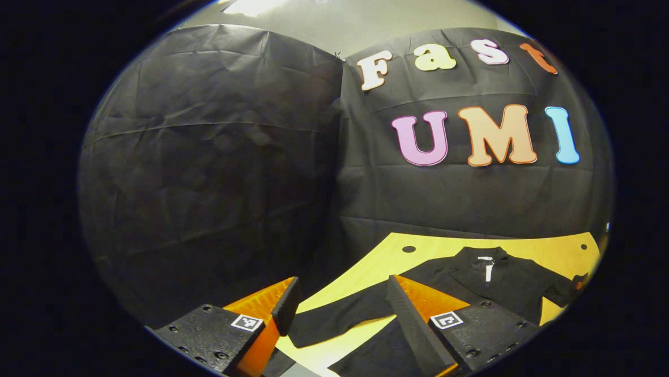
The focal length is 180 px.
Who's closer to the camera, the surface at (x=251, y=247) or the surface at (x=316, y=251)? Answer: The surface at (x=251, y=247).
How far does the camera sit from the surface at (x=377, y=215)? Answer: Around 99.1 cm.
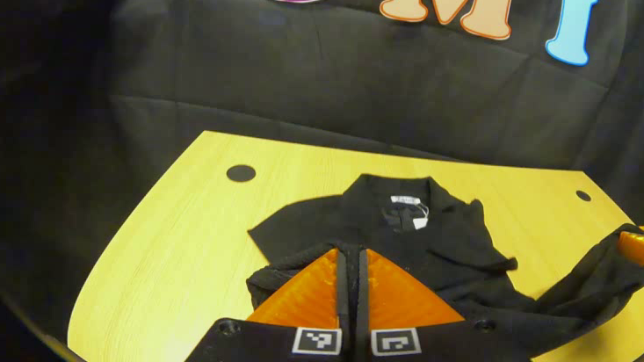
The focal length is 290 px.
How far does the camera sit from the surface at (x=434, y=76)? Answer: Around 59.5 cm.
